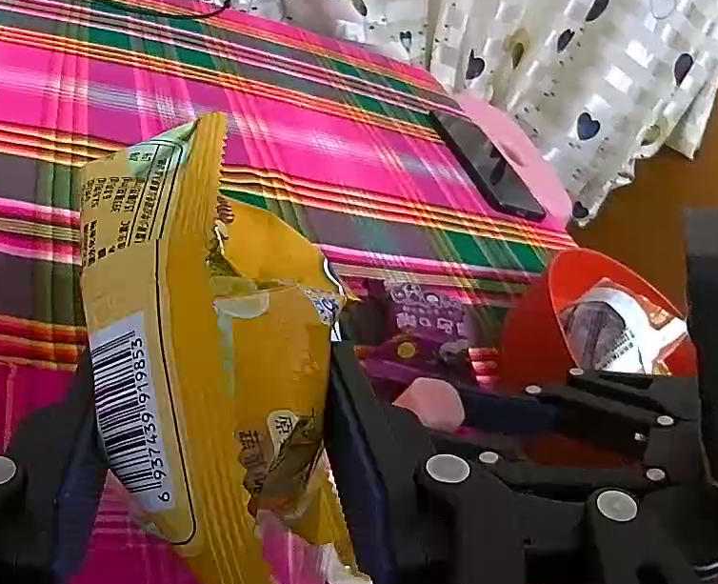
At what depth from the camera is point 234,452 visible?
8.8 cm

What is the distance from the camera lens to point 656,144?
103.1 centimetres

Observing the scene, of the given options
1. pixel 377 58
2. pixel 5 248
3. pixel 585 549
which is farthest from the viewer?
pixel 377 58

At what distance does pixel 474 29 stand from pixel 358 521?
0.907 m

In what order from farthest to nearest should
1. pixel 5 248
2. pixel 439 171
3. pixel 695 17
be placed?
1. pixel 695 17
2. pixel 439 171
3. pixel 5 248

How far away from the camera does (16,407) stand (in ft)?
0.608

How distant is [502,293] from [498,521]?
358mm

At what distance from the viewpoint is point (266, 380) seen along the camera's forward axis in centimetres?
10.2

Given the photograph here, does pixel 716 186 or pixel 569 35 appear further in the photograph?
pixel 716 186

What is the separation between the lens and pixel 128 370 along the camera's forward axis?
0.089 meters

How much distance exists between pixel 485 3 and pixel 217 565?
90.8 cm

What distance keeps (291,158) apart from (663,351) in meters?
0.279

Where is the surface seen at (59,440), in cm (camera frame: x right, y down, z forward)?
(-4.5, 2.5, 8.1)

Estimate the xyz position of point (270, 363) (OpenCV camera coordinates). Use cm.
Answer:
(-1.5, 1.3, 10.3)

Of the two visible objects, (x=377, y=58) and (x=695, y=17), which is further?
(x=695, y=17)

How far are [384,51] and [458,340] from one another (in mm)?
562

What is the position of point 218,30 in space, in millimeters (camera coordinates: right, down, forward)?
(-132, -258, 527)

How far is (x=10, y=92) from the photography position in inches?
11.85

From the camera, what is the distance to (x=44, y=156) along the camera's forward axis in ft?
0.918

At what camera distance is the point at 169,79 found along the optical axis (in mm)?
407

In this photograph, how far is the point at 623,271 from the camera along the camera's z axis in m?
0.434

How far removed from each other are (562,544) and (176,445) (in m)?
0.061
